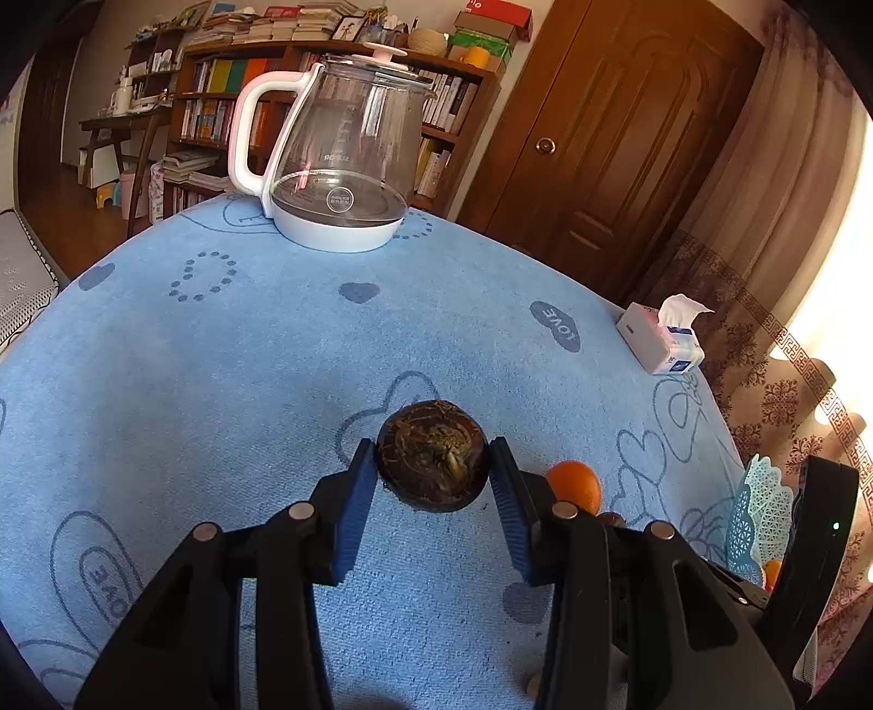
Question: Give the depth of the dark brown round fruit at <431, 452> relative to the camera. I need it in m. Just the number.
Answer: 0.108

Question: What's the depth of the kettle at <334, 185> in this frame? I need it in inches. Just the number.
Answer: 10.4

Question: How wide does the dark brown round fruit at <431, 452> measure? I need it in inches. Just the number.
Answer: 1.5

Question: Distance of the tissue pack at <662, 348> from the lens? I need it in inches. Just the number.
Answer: 13.4

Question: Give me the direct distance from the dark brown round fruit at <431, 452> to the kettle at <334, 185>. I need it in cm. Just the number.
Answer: 25.8

